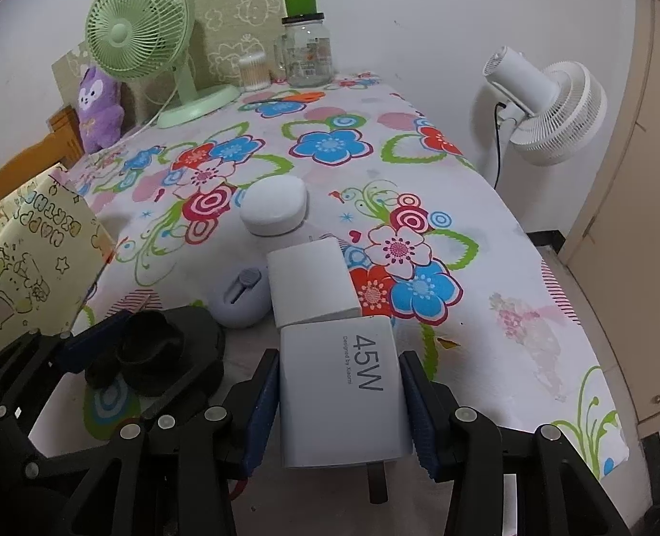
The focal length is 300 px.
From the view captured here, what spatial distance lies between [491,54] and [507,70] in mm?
174

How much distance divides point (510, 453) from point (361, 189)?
19.8 cm

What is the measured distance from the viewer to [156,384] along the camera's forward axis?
0.12 m

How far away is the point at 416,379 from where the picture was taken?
0.299 ft

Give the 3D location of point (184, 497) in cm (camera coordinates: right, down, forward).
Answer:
(-3.2, 4.8, 4.3)

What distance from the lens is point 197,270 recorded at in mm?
183

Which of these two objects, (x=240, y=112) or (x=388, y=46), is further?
(x=388, y=46)

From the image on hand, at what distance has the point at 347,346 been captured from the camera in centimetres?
10.6

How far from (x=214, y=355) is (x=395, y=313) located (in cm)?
9.4

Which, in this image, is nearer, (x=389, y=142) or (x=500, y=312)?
(x=500, y=312)

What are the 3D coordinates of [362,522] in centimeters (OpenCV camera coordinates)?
(1.2, 10.1, 8.4)

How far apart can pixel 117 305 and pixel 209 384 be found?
0.11m

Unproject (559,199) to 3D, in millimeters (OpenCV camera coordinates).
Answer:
(876, -281, 861)

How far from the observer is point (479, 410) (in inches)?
4.27

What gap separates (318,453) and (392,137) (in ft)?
0.94

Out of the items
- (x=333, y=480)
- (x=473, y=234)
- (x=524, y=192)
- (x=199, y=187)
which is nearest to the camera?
(x=333, y=480)

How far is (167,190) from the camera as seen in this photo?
10.31 inches

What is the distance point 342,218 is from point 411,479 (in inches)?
6.34

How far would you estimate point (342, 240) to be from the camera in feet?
0.61

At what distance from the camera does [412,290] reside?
0.15 m

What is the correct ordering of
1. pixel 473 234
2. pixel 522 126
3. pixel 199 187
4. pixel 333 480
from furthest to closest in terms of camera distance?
pixel 522 126, pixel 199 187, pixel 473 234, pixel 333 480

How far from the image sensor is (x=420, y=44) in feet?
1.63

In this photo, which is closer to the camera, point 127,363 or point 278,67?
point 127,363
